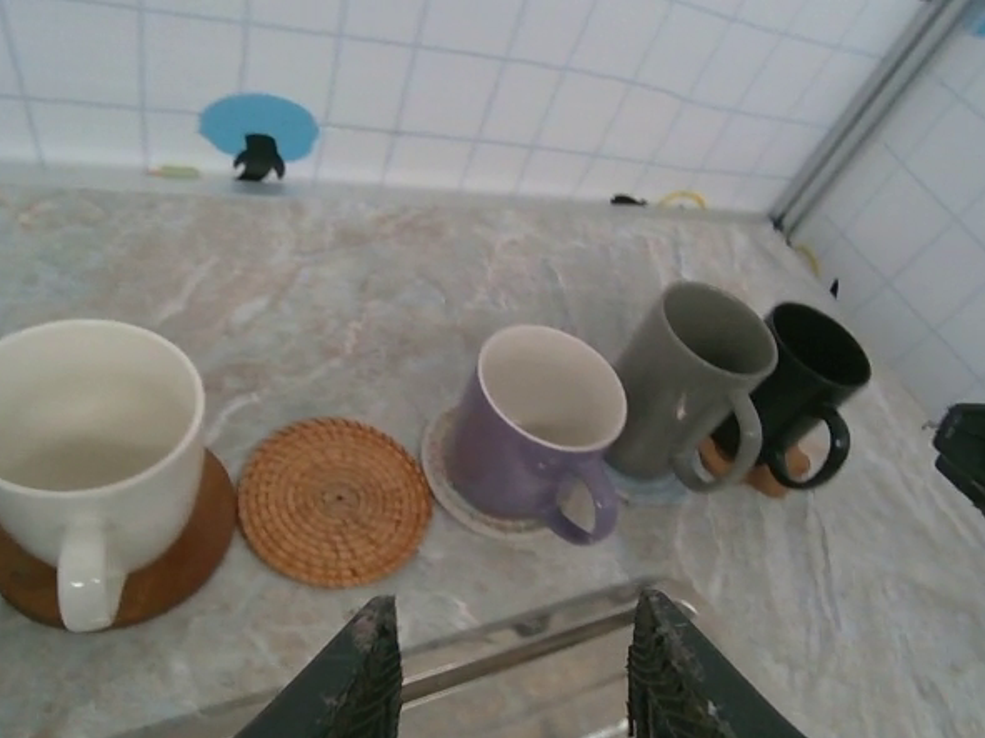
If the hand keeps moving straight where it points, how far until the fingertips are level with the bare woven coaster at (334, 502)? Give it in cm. 23.0 centimeters.
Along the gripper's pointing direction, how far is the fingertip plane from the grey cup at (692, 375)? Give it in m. 0.268 meters.
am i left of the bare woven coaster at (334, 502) Nope.
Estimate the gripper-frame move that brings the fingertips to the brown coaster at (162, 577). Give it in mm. 165 millimeters left / 142 millimeters down / 164 millimeters forward.
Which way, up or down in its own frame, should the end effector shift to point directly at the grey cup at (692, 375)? Down.
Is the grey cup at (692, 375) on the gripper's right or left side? Right.
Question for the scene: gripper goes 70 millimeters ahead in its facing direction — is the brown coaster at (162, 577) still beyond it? Yep.
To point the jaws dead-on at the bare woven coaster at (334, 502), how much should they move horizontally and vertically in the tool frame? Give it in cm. 9.9 centimeters left / 14.5 centimeters down.
